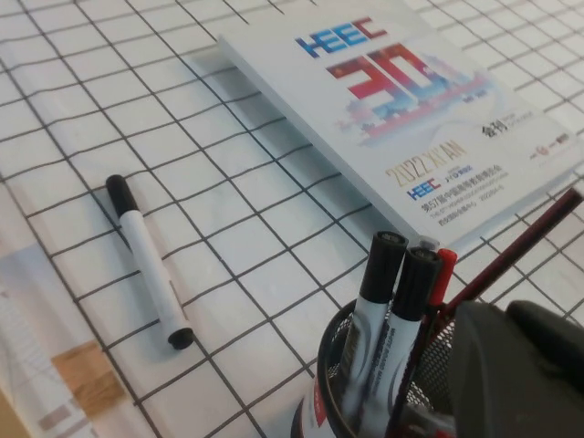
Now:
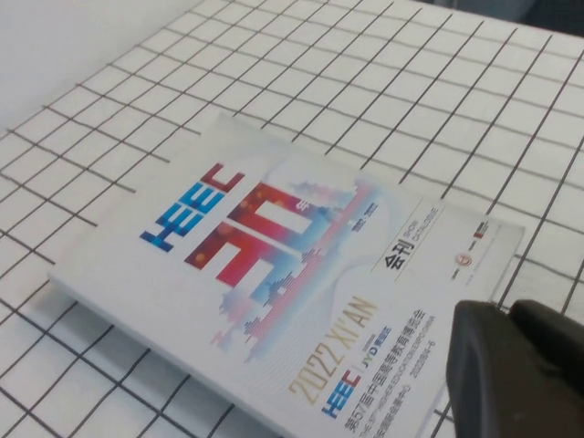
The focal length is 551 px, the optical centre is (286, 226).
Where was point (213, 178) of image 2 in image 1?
[362, 25]
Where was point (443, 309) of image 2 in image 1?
[516, 173]
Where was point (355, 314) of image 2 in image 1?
[448, 150]
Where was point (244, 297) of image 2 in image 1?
[366, 108]
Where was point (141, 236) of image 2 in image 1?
[296, 40]
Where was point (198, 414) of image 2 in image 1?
[303, 172]
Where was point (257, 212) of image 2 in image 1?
[391, 60]
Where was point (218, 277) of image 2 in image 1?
[349, 89]
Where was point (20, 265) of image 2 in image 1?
[187, 28]
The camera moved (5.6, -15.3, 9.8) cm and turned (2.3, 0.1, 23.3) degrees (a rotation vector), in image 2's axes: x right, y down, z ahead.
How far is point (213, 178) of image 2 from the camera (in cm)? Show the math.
In image 1: (362, 25)
Lens distortion: small
With the camera's turn undone = (362, 25) rotated by (-2.3, -0.1, -23.3) degrees = (280, 36)
Shift in y = 36 - 178 = -142 px
Pixels from centre = 36 - 226 = -190 px
Depth = (focal length × move down - pixels from centre × move ahead) / shift = (551 × (-15.3) - (-190) × 9.8) / (-142) = (-8430.3 - (-1862)) / (-142) = -6568.3 / (-142) = 46.3 cm
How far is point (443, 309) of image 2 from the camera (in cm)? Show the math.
In image 1: (516, 173)
Lens distortion: small
With the camera's turn undone = (516, 173) rotated by (-2.3, -0.1, -23.3) degrees = (478, 109)
Shift in y = 109 - 309 = -200 px
Pixels from centre = 109 - 226 = -117 px
Depth = (focal length × move down - pixels from centre × move ahead) / shift = (551 × (-15.3) - (-117) × 9.8) / (-200) = (-8430.3 - (-1146.6)) / (-200) = -7283.7 / (-200) = 36.4 cm
